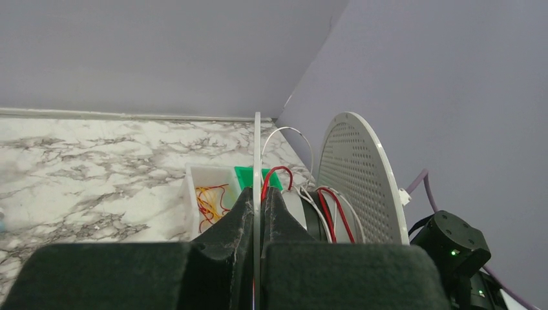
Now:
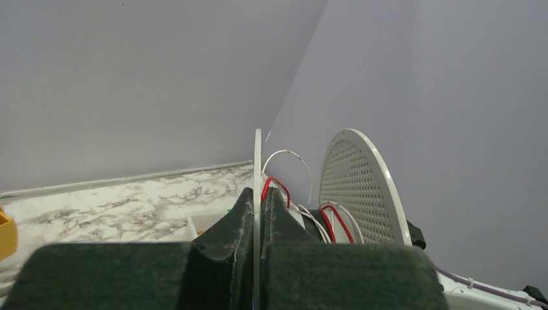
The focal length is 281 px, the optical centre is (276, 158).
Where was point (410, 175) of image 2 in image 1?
[458, 160]
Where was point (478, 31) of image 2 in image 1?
out of view
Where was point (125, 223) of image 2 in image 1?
[116, 163]
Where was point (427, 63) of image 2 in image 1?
[517, 17]
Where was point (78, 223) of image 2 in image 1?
[60, 155]
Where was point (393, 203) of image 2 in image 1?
moved
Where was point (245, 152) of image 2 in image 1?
[264, 108]
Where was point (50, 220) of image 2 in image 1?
[28, 146]
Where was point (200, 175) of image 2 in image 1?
[209, 125]
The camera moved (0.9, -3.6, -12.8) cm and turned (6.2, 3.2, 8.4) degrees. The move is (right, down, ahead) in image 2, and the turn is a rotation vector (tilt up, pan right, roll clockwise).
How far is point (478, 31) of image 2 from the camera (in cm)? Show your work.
In image 1: out of view, so can't triangulate
Estimated depth ~ 67.7 cm
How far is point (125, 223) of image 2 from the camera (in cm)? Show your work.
In image 1: (116, 163)
Lens distortion: small
Without the rotation = (116, 163) rotated by (-6.2, -3.2, -8.4) degrees = (97, 220)
Disparity in x = 97 - 125 = -28 px
Pixels from centre = 97 - 276 = -179 px
Depth = (focal length * move right - pixels from centre * move ahead) / disparity = (281 * 0.9 - (-179) * (-12.8)) / (-28) = (252.9 - 2291.2) / (-28) = -2038.3 / (-28) = 72.8 cm
